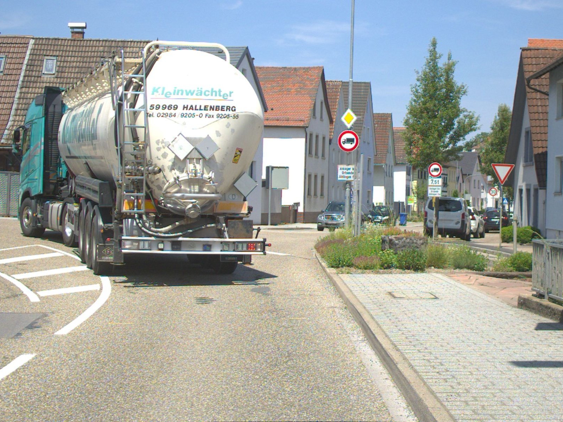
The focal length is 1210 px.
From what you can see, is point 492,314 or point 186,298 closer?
point 492,314

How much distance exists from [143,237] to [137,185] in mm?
944

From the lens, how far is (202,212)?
18.4 m

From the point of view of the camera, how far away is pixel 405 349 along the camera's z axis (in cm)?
1072

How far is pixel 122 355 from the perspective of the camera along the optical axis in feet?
36.9

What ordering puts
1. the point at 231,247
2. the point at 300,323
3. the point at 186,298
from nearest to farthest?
the point at 300,323 < the point at 186,298 < the point at 231,247

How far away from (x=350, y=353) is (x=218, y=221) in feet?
26.8

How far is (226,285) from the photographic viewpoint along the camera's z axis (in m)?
19.3

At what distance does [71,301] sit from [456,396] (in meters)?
9.20

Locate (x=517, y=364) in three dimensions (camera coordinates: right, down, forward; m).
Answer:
(1.92, 1.24, 9.81)

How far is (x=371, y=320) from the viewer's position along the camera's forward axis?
13.3 m

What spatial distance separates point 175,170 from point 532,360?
9.39 metres

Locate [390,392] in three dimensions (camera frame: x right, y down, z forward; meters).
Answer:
(0.83, 1.37, 9.17)

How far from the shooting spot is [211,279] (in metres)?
20.7

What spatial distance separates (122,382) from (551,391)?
343cm

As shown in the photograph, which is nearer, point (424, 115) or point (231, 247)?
point (231, 247)

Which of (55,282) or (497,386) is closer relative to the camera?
(497,386)

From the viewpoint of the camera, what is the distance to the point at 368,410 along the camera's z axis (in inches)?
332

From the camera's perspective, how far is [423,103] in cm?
5113

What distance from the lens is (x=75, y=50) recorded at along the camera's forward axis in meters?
57.2

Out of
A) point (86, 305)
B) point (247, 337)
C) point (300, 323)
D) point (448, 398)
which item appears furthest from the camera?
point (86, 305)

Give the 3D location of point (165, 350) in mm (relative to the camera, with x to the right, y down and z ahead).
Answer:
(-1115, 1329, 11590)

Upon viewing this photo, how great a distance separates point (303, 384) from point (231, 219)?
979cm
